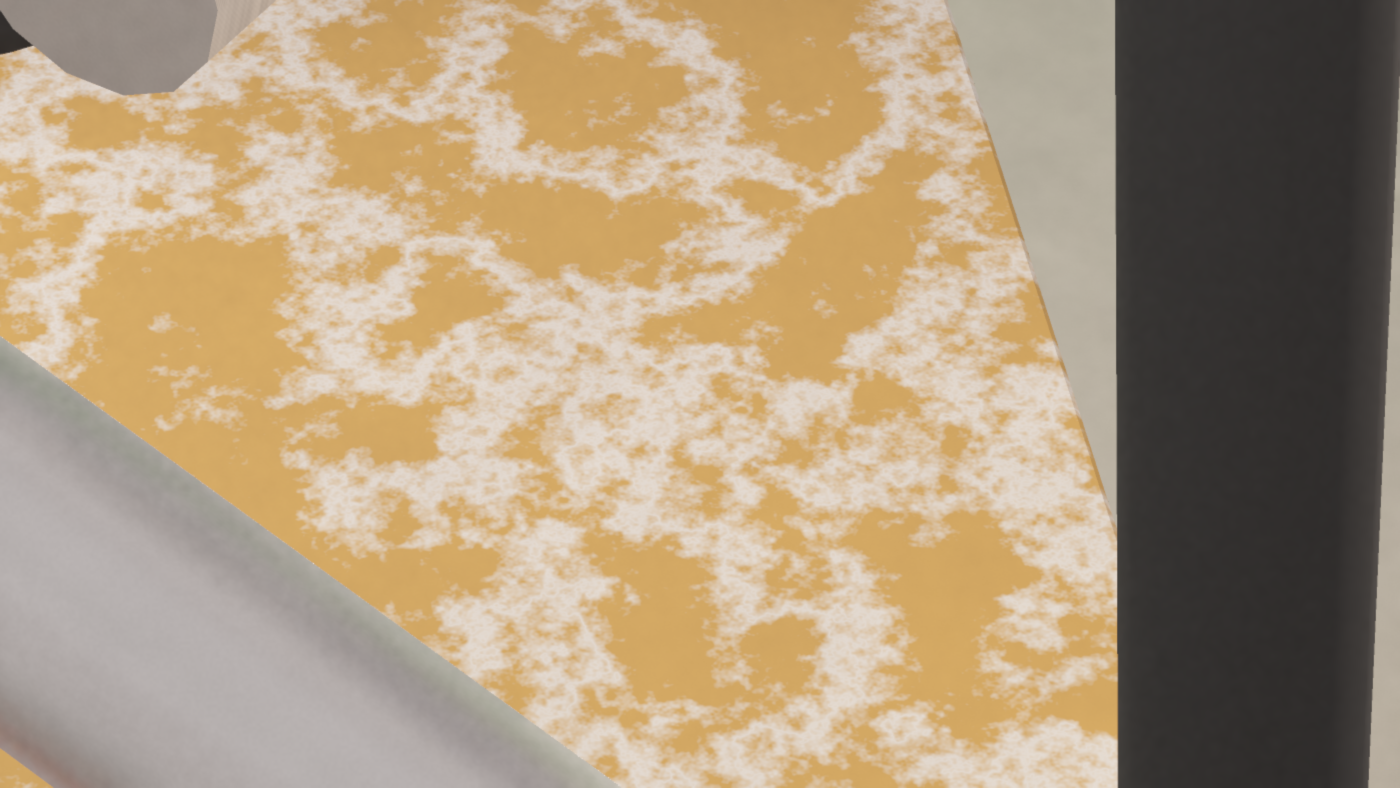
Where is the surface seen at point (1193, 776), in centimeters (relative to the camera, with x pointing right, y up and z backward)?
(9.7, -7.5, -88.5)

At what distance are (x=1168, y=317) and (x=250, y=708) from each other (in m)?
0.194

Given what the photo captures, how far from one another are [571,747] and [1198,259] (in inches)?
25.43

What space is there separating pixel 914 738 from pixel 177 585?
0.721 metres

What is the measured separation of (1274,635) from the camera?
2.813 ft

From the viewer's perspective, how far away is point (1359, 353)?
825mm

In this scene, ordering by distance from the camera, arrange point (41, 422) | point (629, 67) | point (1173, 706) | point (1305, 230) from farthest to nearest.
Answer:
1. point (629, 67)
2. point (1173, 706)
3. point (1305, 230)
4. point (41, 422)

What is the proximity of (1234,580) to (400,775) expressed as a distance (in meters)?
0.197

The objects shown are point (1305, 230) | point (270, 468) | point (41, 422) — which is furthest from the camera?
point (270, 468)

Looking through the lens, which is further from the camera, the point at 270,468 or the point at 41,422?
the point at 270,468

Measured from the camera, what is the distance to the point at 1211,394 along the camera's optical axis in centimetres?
82.3

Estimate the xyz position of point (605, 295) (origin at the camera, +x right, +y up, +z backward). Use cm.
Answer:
(-3.3, 3.5, -159.2)

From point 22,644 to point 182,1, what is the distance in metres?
0.222

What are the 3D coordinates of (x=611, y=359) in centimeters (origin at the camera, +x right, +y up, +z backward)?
(-3.1, 1.2, -156.6)

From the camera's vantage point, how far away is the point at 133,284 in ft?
5.222

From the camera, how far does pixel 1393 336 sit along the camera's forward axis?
2.571 meters

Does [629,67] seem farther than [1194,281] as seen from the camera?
Yes

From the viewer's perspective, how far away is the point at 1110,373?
2.542 meters

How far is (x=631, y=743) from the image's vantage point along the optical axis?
56.14 inches

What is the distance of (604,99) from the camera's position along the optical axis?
1.677 metres

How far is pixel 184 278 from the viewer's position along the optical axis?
1.595 metres

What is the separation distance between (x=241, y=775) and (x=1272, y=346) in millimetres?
211
